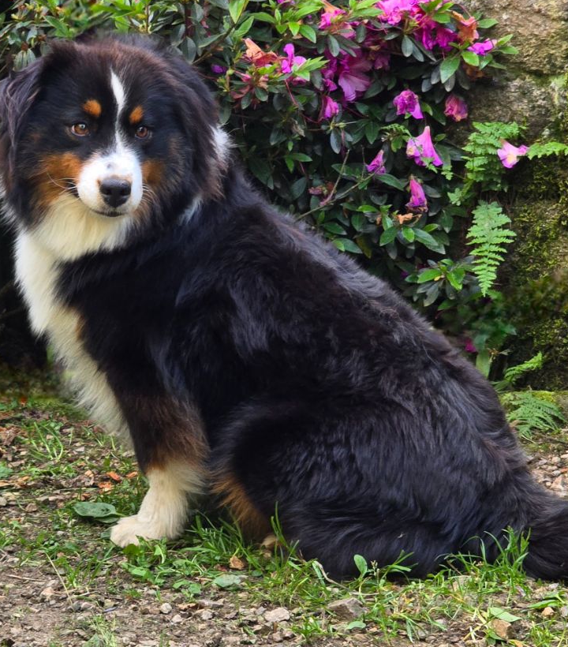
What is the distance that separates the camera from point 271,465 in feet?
11.4

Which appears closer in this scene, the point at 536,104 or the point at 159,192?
the point at 159,192

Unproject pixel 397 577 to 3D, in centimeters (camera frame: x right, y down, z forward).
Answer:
(40, 88, 339)

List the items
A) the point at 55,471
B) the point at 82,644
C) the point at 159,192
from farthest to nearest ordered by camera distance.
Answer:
the point at 55,471 → the point at 159,192 → the point at 82,644

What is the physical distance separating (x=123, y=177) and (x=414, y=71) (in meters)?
2.27

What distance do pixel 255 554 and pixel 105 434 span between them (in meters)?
1.50

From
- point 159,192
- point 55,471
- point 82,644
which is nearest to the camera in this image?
point 82,644

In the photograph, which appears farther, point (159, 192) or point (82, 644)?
point (159, 192)

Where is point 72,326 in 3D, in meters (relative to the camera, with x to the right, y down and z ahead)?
(-0.80, 0.01, 3.69)

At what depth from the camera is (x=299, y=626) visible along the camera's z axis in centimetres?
306

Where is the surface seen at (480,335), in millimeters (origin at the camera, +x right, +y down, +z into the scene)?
(1043, 65, 5149)

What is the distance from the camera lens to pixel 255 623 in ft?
10.2

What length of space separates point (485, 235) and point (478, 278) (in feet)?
0.74

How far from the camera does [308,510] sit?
134 inches

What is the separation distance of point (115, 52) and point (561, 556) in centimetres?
235

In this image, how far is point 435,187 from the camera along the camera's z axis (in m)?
5.16

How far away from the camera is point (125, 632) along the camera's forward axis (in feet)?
9.96

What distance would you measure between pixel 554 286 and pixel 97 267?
256cm

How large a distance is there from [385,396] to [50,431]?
6.76ft

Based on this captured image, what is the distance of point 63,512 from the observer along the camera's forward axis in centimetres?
394

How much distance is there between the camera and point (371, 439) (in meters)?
3.40

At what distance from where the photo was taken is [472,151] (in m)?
5.00

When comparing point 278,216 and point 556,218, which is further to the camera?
point 556,218
